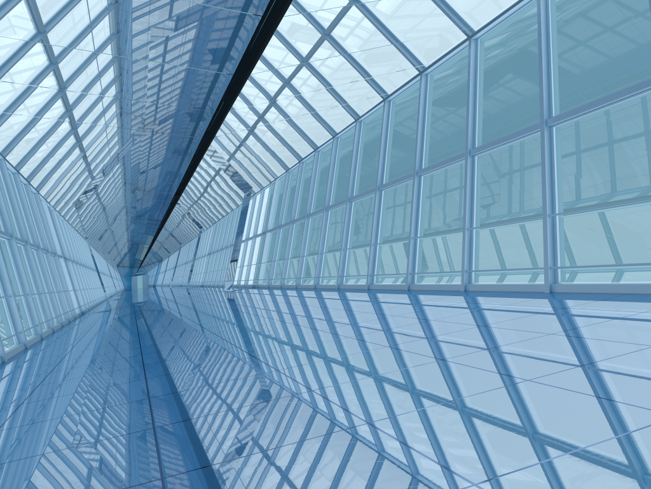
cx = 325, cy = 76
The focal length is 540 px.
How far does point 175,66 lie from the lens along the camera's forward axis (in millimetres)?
7816

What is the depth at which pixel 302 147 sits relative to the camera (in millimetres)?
17537

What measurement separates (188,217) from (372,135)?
49.2 ft

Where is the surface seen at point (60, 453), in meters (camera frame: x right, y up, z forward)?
(-1.48, -2.10, 3.00)

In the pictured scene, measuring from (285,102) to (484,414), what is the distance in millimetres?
8240

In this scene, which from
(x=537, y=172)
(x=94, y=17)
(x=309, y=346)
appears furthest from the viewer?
(x=537, y=172)

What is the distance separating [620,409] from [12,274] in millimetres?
21527

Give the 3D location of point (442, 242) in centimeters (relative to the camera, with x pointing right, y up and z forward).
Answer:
(795, -1128, 3668)

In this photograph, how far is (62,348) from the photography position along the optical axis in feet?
29.1

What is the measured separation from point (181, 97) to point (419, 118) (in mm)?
5307

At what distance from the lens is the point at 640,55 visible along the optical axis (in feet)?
175

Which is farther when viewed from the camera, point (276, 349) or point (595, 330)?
point (276, 349)

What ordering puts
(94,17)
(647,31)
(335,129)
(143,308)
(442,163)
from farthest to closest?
(647,31) → (143,308) → (335,129) → (442,163) → (94,17)

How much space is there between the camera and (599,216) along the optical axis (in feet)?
152

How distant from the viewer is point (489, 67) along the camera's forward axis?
48.9 meters

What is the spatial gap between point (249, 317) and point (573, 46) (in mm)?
50494

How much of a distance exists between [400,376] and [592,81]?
2134 inches

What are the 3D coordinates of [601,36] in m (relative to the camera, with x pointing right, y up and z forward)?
(27.36, 3.95, 53.43)

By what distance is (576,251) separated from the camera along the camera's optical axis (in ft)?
145

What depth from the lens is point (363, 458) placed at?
2288mm

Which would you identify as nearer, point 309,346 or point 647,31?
point 309,346

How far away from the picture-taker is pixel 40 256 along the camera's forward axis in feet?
51.0

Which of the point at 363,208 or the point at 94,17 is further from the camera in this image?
the point at 363,208
